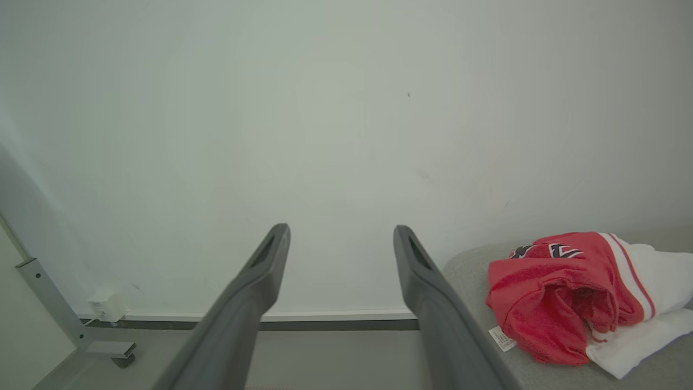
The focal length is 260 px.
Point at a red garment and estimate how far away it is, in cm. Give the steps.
Position in the image: (559, 291)
Edge pixels: (504, 332), (617, 268)
Size in pixels = √((617 − 504)² + (332 − 268)²) = 130 px
True size ≈ 13.1 cm
Distance from the camera = focal length × true size / size in pixels = 260 × 13.1 / 130 = 26.2 cm
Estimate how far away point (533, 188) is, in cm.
51.8
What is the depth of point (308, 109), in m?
0.52
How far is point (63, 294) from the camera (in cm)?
91.1
